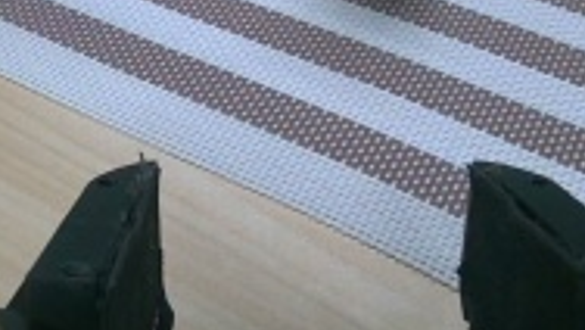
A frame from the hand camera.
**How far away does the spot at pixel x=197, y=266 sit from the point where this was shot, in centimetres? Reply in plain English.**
13.1 cm, roughly.

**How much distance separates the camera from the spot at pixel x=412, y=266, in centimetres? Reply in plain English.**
The spot at pixel x=412, y=266 sits about 13.1 cm away.

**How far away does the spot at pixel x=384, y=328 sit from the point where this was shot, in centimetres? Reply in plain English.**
Depth: 12.4 cm.

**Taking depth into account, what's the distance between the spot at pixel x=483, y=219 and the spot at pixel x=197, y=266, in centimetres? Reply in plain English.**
Roughly 5.9 cm.

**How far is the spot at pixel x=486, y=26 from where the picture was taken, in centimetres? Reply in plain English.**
It's about 16.7 cm away.

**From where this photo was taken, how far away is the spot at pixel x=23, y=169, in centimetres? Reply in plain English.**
That's 14.3 cm.

